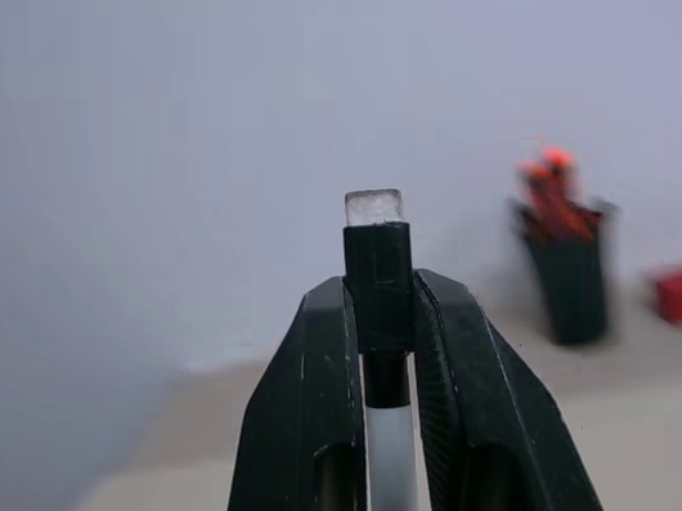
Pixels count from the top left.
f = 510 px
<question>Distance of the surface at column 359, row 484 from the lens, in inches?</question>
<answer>The depth is 2.5 inches.</answer>
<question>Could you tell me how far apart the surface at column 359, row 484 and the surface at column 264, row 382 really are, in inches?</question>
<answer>Estimated: 0.7 inches.</answer>
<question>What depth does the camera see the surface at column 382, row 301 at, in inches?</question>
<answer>Depth: 3.9 inches.</answer>
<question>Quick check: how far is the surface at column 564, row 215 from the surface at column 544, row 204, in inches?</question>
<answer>Somewhere around 0.8 inches.</answer>
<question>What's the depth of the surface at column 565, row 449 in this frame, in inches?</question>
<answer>It's 2.4 inches away.</answer>
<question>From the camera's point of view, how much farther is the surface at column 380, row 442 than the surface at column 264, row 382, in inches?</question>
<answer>It's 1.2 inches deeper.</answer>
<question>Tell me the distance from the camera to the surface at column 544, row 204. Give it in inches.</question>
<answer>The camera is 17.9 inches from the surface at column 544, row 204.</answer>
